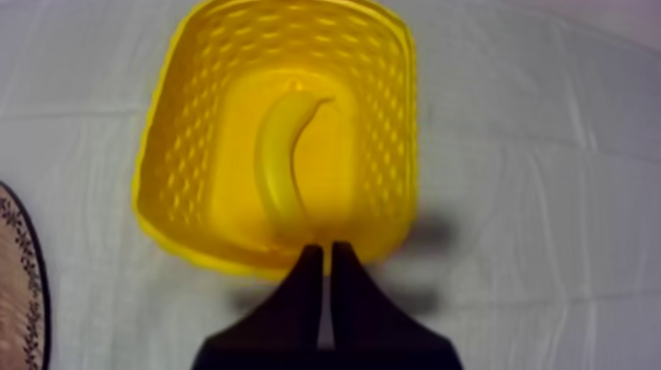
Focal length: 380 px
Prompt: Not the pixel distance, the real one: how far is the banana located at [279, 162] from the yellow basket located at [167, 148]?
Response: 10.5 centimeters

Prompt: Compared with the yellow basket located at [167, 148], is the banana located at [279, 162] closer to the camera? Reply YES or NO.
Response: NO

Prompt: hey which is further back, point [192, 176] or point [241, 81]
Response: point [241, 81]

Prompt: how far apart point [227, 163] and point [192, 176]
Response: 4.1 centimeters

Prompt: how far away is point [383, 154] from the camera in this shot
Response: 29.4 centimeters

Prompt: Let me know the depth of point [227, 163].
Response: 32.6 centimeters

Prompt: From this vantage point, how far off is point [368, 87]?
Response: 32.9 centimeters

